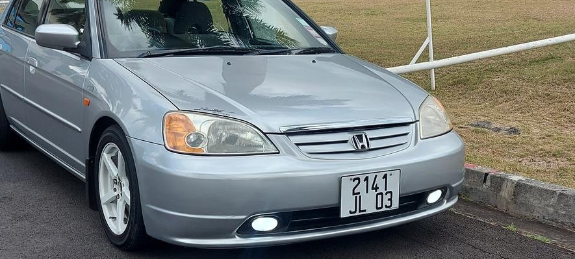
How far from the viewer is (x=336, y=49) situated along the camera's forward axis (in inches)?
193

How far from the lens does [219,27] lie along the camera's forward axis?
4.77m

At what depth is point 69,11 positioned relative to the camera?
192 inches

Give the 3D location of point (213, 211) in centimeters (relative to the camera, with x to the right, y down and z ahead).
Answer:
(-33, 37, 334)

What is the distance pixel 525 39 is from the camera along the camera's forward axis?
37.1 feet

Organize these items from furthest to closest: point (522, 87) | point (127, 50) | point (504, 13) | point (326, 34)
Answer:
point (504, 13) > point (522, 87) > point (326, 34) > point (127, 50)

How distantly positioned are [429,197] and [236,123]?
1114 millimetres

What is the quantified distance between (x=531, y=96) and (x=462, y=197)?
3.45m

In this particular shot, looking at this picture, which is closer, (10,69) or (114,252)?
(114,252)

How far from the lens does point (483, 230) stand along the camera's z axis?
169 inches

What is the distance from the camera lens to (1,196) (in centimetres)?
486

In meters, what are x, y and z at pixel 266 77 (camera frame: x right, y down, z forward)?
(-0.11, -0.28, 3.99)

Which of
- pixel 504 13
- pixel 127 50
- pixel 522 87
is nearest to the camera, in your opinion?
pixel 127 50

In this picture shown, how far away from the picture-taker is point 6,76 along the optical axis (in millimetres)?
5603

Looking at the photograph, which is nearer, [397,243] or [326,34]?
[397,243]

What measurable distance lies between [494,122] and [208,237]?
427 cm

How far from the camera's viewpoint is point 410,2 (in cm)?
2345

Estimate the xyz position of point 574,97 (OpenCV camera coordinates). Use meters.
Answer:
(3.00, -0.34, 7.72)

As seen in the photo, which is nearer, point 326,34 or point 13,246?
point 13,246

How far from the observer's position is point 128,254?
3.81 meters

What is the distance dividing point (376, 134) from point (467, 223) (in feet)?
3.83

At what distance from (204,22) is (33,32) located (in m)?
1.38

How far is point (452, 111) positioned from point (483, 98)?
869mm
